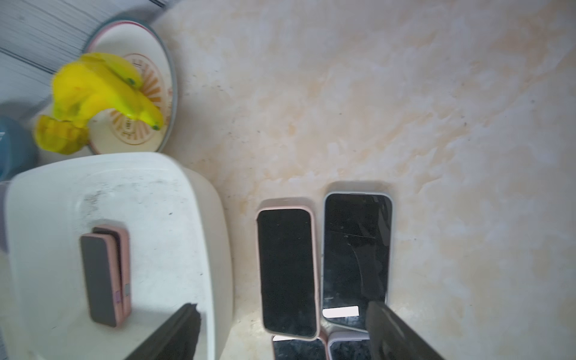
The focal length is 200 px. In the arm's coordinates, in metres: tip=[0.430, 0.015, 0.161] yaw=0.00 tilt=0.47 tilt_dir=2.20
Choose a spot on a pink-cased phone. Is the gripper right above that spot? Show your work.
Pink-cased phone: pixel (289, 206)
Going straight down, the gripper lands at: (322, 222)
Error right in the picture ≈ -0.040 m
Error up in the picture ≈ 0.016 m
Picture right, in the arm's axes = (cos(yaw), sin(yaw)) = (cos(0.00), sin(0.00)) = (1.000, 0.000)
Picture up, in the arm's axes = (-sin(yaw), cos(yaw)) = (0.000, 1.000)
Move = error right × picture right + error up × picture up = -0.040 × (1.000, 0.000) + 0.016 × (0.000, 1.000) = (-0.040, 0.016) m
Goal = tip + move = (0.430, 0.015) + (-0.040, 0.016) = (0.390, 0.031) m
Length of the move = √((-0.040)² + 0.016²) = 0.043 m
Lined up (within 0.02 m)? 0.043 ≥ 0.02, so no
